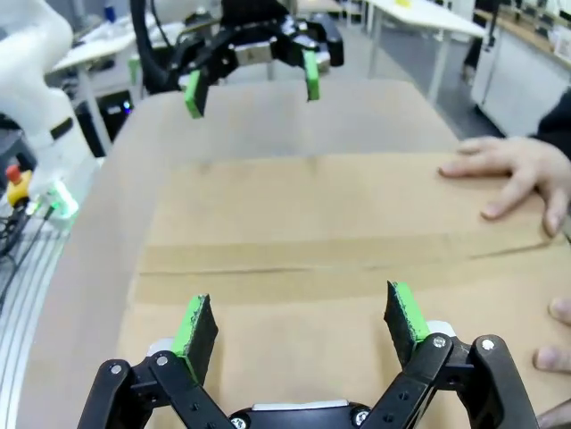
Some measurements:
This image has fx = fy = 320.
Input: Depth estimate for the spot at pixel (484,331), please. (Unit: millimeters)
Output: approximately 161 mm
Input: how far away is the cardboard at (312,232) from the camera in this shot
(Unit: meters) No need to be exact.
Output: approximately 0.22 m
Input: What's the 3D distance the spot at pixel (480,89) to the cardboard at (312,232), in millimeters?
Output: approximately 2613 mm
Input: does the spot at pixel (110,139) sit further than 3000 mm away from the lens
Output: no
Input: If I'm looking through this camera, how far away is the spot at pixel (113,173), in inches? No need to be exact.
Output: approximately 18 in
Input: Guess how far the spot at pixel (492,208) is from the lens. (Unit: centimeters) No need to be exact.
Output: approximately 22 cm
